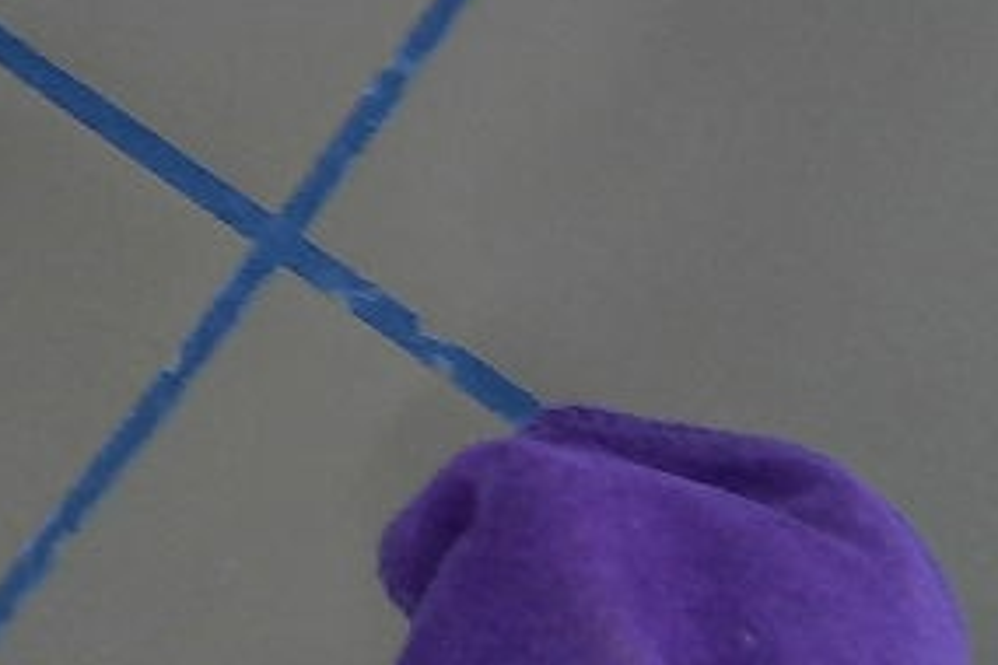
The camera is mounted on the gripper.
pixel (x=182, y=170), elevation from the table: 0.0 in
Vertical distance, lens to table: 16.5 in
